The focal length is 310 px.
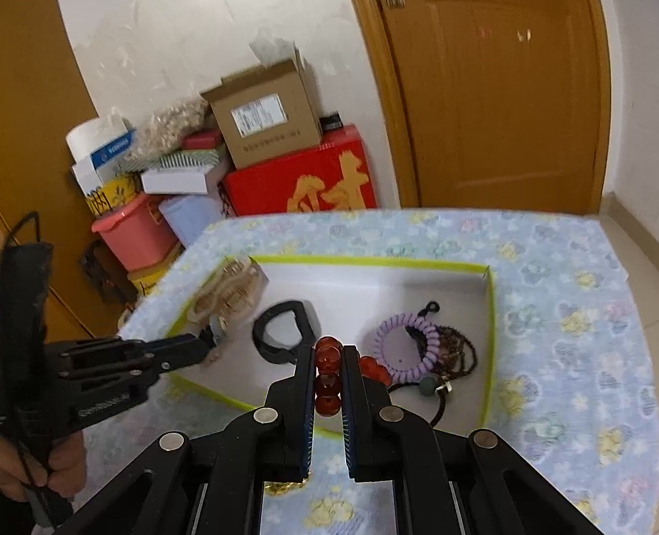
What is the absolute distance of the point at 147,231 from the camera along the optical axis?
2.565 feet

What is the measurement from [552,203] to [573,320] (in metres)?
1.05

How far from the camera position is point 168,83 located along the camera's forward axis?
74.7 centimetres

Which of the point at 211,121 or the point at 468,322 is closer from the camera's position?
the point at 468,322

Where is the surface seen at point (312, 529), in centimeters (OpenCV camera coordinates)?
(-1.0, 16.3, 13.7)

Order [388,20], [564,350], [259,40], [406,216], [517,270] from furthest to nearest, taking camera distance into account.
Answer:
[388,20] → [259,40] → [406,216] → [517,270] → [564,350]

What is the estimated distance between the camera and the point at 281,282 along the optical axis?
0.33 m

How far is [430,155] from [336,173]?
12.67 inches

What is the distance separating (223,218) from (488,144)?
33.49 inches

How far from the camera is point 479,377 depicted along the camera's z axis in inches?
7.37

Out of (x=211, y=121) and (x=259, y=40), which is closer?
(x=259, y=40)

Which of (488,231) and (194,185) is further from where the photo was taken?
(194,185)

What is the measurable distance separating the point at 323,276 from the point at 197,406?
17.3cm

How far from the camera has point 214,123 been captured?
71.4cm

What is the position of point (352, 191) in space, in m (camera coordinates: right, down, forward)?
(0.065, -0.211, 0.831)

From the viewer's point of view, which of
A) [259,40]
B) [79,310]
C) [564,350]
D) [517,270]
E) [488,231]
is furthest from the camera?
[79,310]

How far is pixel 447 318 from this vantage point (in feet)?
0.77

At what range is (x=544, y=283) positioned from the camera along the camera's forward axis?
0.748 feet

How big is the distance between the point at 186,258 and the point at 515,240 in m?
0.45

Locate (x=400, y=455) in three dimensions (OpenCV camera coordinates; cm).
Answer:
(1.8, 4.6, 6.3)

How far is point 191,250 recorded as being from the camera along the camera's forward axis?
1.493 ft

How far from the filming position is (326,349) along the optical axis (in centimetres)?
11.8

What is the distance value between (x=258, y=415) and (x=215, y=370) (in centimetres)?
20.9
